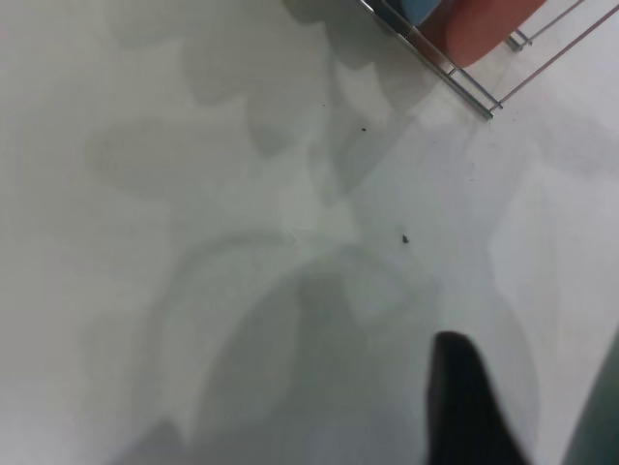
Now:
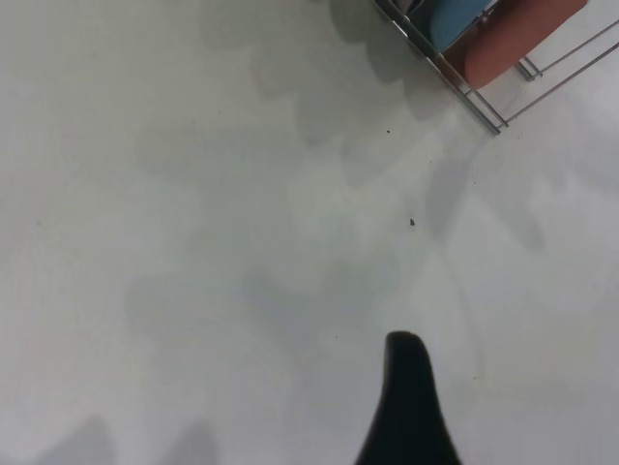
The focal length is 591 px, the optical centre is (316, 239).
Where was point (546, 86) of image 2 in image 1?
[540, 59]
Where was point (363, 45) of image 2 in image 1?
[320, 24]
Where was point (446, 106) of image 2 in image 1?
[428, 90]
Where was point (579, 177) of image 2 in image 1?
[586, 159]
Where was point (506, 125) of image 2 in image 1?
[500, 107]
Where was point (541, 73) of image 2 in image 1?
[530, 41]
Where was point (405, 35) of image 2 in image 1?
[370, 9]
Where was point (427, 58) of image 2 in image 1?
[400, 35]
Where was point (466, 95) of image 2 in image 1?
[450, 75]
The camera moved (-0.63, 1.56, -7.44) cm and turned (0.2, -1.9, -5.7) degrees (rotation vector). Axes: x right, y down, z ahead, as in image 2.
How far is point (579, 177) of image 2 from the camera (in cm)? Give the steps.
In image 1: (586, 159)
Lens distortion: small
Corrected for the turn = (586, 159) rotated by (-0.2, 1.9, 5.7) degrees = (617, 188)
Parallax in x = 617 - 579 = 38 px
Pixels from centre = 617 - 316 = 301 px
Depth = (focal length * move right - pixels from centre * move ahead) / parallax = (591 * (-0.63) - 301 * (-7.44)) / 38 = (-372.33 - (-2239.44)) / 38 = 1867.11 / 38 = 49.1 cm
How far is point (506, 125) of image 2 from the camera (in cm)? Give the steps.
In image 1: (500, 107)
Lens distortion: small
Corrected for the turn = (500, 107) rotated by (-0.2, 1.9, 5.7) degrees = (534, 128)
Parallax in x = 534 - 506 = 28 px
Pixels from centre = 534 - 316 = 218 px
Depth = (focal length * move right - pixels from centre * move ahead) / parallax = (591 * (-0.63) - 218 * (-7.44)) / 28 = (-372.33 - (-1621.92)) / 28 = 1249.59 / 28 = 44.6 cm
